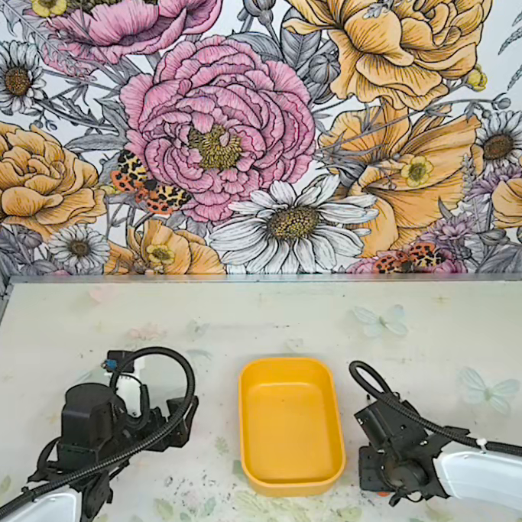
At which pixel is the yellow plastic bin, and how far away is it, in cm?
(291, 436), 99.6 cm
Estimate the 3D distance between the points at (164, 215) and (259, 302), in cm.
26.1
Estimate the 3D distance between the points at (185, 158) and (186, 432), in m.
0.517
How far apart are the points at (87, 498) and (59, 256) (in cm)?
70.9
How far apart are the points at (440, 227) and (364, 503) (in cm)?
58.8
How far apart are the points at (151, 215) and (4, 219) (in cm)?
29.3
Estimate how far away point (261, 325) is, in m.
1.160
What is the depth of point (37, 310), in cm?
120.3
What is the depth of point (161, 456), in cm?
97.3
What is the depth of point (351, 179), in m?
1.098
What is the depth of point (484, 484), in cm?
61.2
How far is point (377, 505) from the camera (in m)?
0.922
